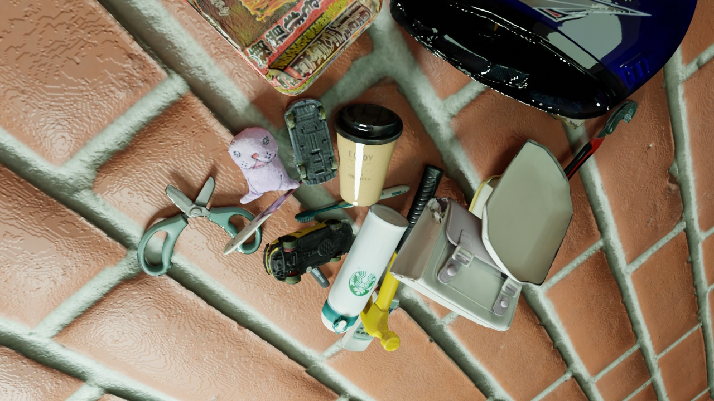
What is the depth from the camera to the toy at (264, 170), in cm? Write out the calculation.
Edges: (251, 127), (270, 191)
True size parallel to the image plane ≈ 8.9 cm
Size in the image = √((270 - 251)² + (191 - 127)²) = 67 px
Focal length ≈ 510 px
Distance from the camera = focal length × true size / size in the image = 510 × 8.9 / 67 = 67.7 cm
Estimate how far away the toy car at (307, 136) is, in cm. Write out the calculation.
Edges: (301, 99), (322, 183)
True size parallel to the image plane ≈ 11.8 cm
Size in the image = √((322 - 301)² + (183 - 99)²) = 87 px
Distance from the camera = focal length × true size / size in the image = 510 × 11.8 / 87 = 69.2 cm
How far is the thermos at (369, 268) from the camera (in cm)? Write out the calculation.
Edges: (392, 208), (331, 331)
True size parallel to the image plane ≈ 22.3 cm
Size in the image = √((392 - 331)² + (331 - 208)²) = 137 px
Distance from the camera = focal length × true size / size in the image = 510 × 22.3 / 137 = 83.0 cm
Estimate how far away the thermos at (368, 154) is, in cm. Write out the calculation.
Edges: (368, 103), (368, 206)
True size parallel to the image plane ≈ 14.3 cm
Size in the image = 206 - 103 = 103 px
Distance from the camera = focal length × true size / size in the image = 510 × 14.3 / 103 = 70.8 cm
